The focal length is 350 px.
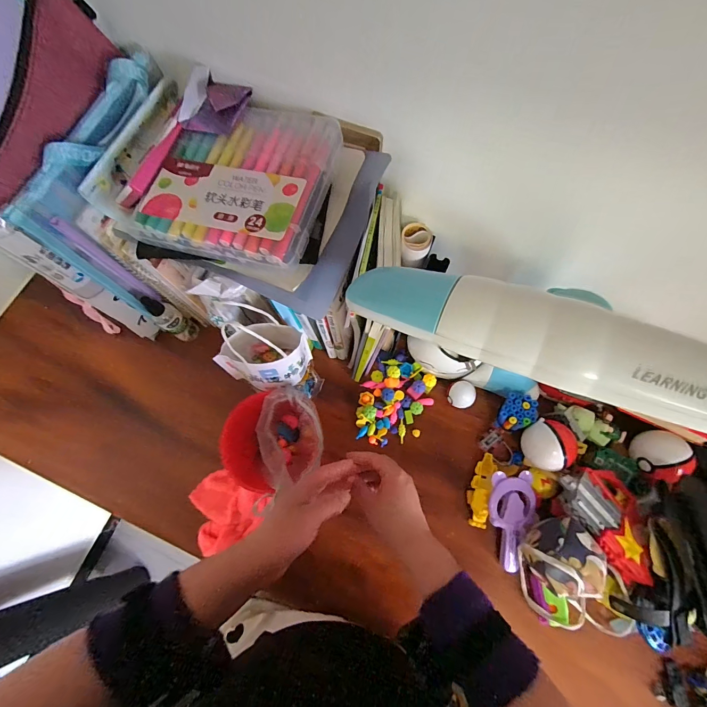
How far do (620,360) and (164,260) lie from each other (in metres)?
0.460

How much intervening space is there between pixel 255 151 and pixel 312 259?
13.3 cm

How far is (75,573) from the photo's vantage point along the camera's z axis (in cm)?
119.9

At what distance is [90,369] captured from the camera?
2.253 feet

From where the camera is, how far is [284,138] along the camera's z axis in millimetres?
374

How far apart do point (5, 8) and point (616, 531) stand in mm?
853

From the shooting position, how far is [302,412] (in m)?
0.484

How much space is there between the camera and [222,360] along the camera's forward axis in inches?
19.09

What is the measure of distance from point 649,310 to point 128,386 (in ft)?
3.778

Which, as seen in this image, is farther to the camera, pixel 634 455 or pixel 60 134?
pixel 634 455

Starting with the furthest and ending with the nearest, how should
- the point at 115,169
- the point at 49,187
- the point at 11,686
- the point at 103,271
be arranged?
the point at 103,271, the point at 115,169, the point at 49,187, the point at 11,686

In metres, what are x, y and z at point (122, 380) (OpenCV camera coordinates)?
(-0.458, 0.053, 0.699)

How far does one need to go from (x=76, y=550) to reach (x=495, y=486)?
1388mm

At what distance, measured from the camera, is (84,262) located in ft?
1.423

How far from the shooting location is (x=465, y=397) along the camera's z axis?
0.573 metres

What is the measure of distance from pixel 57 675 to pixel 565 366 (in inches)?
17.36

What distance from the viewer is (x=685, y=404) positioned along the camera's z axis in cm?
20.1

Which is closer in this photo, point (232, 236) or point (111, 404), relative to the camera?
point (232, 236)

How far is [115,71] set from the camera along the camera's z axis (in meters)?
0.363

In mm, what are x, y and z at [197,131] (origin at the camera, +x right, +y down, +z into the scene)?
(-173, -248, 386)

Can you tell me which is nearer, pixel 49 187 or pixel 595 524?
pixel 49 187

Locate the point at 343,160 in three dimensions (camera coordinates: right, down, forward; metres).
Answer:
(-0.011, -0.220, 0.392)

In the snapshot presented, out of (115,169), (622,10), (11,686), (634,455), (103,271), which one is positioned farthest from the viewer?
(622,10)
